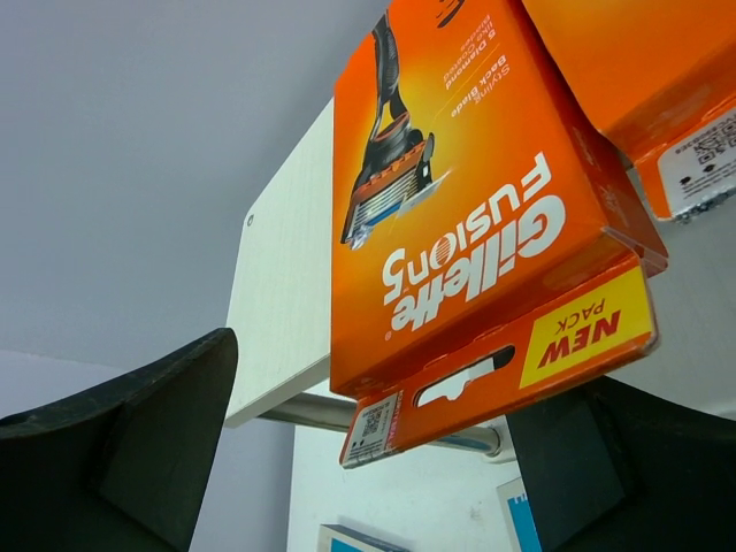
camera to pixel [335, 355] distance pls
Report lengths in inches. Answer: Around 6 in.
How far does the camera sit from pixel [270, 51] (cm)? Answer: Around 33 cm.
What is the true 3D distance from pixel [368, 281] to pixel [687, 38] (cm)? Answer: Around 10 cm.
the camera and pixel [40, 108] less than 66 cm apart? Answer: Yes.
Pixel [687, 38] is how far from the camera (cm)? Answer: Around 8 cm.
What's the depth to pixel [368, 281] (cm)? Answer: Around 15 cm.
